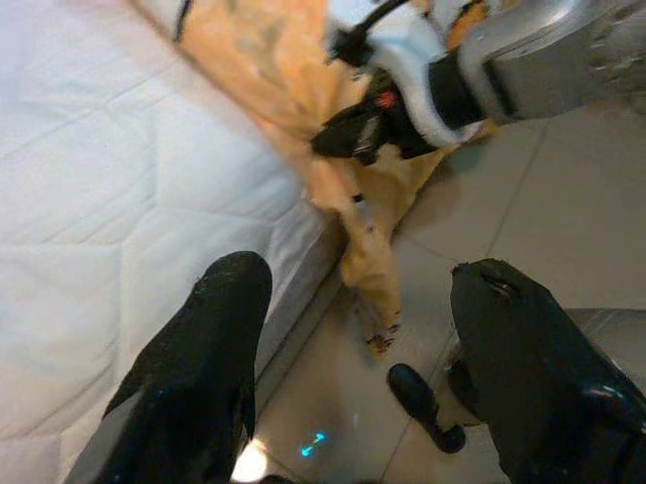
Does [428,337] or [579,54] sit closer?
[579,54]

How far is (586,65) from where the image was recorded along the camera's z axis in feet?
0.601

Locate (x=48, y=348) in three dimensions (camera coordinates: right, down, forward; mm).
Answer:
(-159, 59, 230)

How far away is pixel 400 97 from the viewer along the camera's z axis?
0.238m

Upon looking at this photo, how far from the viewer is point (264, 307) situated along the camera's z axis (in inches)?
3.91

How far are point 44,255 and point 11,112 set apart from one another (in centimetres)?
11.5

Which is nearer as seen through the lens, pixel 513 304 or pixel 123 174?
pixel 513 304

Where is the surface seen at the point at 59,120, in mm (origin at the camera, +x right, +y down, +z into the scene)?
(-189, -86, 283)

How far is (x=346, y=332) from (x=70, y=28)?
2.303ft

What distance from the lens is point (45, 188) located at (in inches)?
10.23

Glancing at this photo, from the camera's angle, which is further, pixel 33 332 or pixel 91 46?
pixel 91 46

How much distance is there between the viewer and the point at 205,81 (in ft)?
1.058

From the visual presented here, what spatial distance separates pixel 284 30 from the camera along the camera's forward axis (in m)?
0.340

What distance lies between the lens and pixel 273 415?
31.81 inches

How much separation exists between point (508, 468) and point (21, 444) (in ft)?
0.821

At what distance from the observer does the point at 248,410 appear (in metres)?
0.080

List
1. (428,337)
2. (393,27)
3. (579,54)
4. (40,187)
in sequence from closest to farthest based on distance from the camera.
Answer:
1. (579,54)
2. (393,27)
3. (40,187)
4. (428,337)

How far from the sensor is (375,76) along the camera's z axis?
0.823ft

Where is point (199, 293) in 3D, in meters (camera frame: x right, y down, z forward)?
(-0.026, 0.010, 0.080)

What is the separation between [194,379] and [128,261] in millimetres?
225

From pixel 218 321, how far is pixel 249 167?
25.4 cm

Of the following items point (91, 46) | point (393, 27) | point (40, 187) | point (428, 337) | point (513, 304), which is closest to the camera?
point (513, 304)

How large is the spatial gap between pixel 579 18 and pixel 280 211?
222 millimetres
